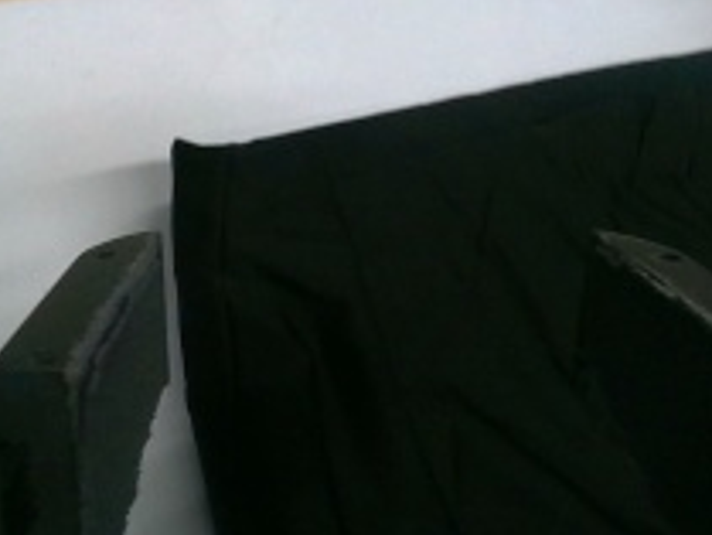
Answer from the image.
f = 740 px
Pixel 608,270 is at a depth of 96 millimeters.
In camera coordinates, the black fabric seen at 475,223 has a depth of 196 millimeters.
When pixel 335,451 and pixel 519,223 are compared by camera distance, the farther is pixel 519,223.
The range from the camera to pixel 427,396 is 165 millimeters.
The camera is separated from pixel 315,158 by 195 millimeters.
